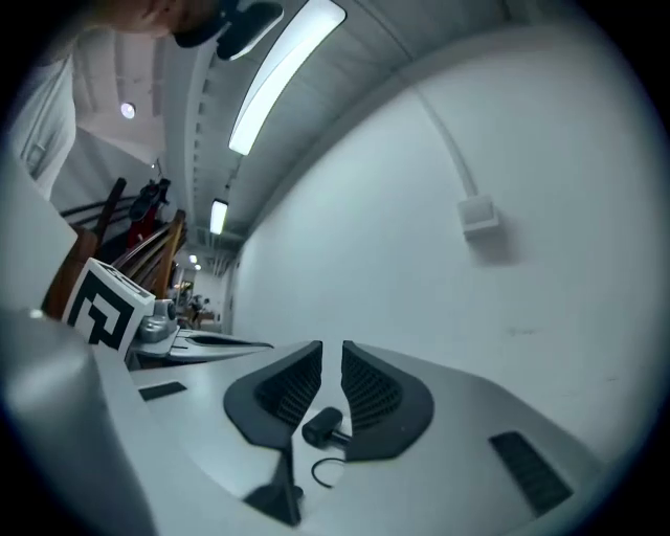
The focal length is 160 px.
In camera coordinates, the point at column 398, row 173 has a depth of 0.51 m.
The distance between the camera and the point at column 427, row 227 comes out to 0.41 m.
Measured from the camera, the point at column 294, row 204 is 1.22 m away.
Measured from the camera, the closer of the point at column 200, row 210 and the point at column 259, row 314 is the point at column 259, row 314.
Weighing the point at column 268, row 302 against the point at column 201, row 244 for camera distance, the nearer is the point at column 268, row 302.
